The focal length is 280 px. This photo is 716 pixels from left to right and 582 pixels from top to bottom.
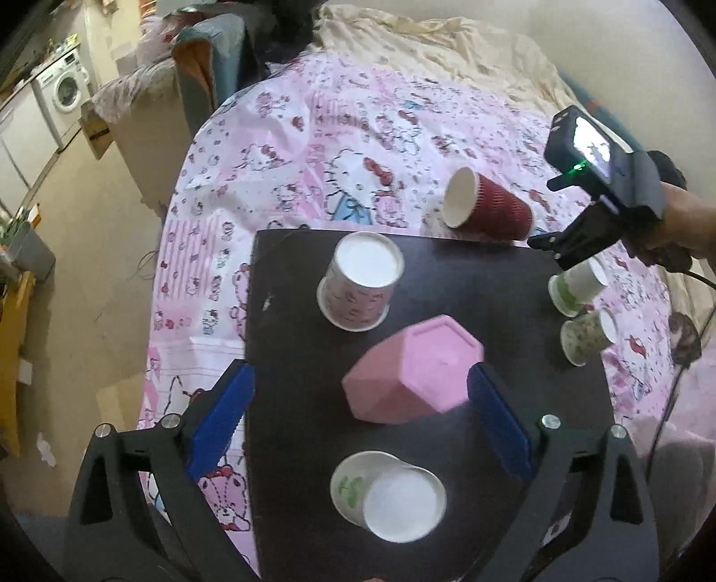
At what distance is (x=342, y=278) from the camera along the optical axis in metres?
0.205

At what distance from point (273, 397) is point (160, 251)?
215 millimetres

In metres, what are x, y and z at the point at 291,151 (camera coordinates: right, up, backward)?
(-0.101, 0.198, -0.360)

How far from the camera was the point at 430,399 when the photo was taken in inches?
4.76

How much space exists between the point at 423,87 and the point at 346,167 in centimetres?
48.5

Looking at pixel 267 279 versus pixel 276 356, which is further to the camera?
pixel 267 279

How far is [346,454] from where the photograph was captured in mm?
204

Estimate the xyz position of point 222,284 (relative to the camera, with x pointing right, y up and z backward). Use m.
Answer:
(-0.137, 0.003, -0.250)

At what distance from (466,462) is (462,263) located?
0.750 feet

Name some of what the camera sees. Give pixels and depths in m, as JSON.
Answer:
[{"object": "pink hexagonal cup", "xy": [416, 372], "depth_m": 0.126}, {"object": "pink sheet", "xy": [313, 148], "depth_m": 0.373}, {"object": "cartoon-print cup", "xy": [358, 287], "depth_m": 0.201}, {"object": "black board", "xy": [470, 291], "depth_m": 0.307}, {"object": "white leaf-print cup", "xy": [389, 493], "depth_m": 0.126}, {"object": "red ribbed cup", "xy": [488, 206], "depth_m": 0.304}]

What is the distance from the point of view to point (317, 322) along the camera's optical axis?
0.254m

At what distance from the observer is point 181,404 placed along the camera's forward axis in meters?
0.196

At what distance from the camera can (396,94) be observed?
0.512 meters

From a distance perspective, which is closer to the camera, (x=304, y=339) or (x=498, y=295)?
(x=304, y=339)

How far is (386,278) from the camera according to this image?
0.206 metres

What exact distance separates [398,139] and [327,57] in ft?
1.011

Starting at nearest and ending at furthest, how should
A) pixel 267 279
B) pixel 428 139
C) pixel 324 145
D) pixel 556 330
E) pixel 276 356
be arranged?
pixel 276 356 → pixel 267 279 → pixel 556 330 → pixel 324 145 → pixel 428 139

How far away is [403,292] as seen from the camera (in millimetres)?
289
